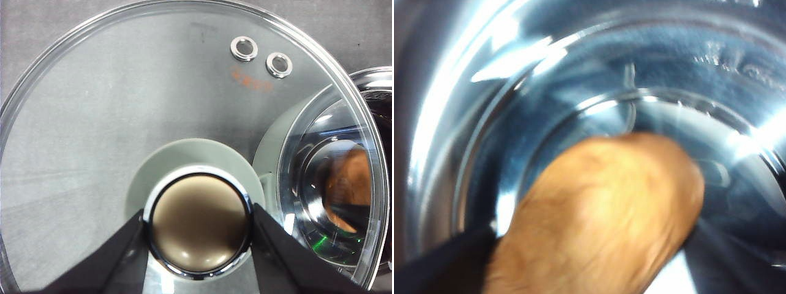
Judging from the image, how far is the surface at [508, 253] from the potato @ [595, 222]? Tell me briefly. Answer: Roughly 26 millimeters in a straight line.
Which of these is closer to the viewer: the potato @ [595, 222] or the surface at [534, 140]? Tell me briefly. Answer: The closer one is the potato @ [595, 222].
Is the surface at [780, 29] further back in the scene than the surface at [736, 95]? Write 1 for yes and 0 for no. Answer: 0
